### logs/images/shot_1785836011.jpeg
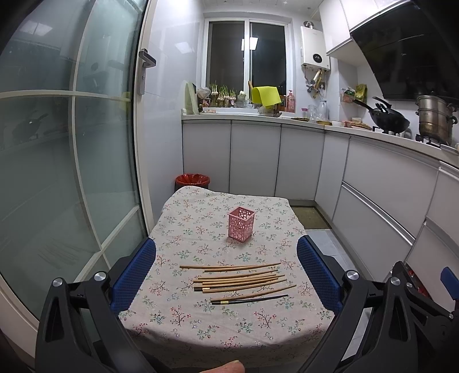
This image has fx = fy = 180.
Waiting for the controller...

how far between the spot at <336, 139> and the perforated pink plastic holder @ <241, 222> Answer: 106.2 cm
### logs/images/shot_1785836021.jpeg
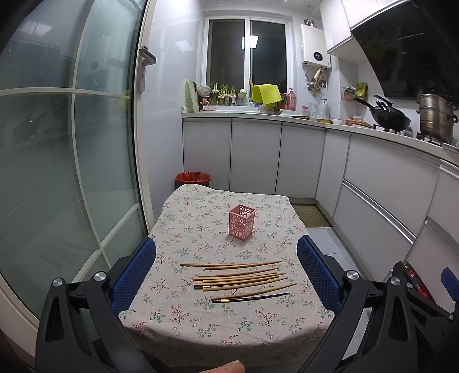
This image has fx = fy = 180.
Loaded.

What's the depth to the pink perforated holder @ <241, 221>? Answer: Approximately 60.4 cm.
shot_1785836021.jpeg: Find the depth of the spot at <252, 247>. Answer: I'd estimate 59.2 cm.
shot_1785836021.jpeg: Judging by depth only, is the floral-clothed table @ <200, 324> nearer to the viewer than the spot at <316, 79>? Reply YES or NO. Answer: YES
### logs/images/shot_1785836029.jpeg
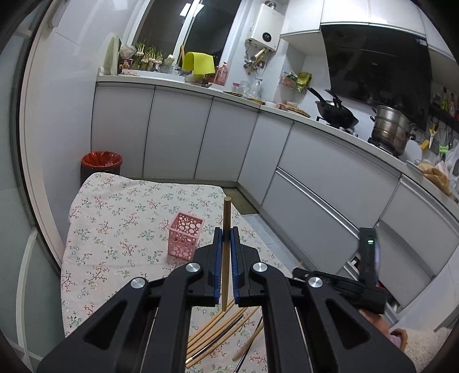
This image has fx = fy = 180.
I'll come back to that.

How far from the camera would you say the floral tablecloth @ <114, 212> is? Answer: 49.5 cm or so.
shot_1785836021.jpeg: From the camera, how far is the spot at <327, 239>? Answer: 108.4 cm, roughly.
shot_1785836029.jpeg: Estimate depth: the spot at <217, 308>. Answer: It's roughly 33.8 cm from the lens.
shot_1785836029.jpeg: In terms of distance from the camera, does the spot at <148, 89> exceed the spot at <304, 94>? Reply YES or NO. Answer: NO
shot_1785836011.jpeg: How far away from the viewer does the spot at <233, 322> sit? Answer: Approximately 32.7 cm.
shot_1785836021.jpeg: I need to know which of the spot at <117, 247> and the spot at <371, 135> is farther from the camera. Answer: The spot at <371, 135>, I'd say.
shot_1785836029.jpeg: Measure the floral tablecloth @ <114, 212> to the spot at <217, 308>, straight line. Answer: It's about 42.9 cm.
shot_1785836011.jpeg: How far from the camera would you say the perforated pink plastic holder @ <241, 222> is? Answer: Estimated at 60.0 cm.
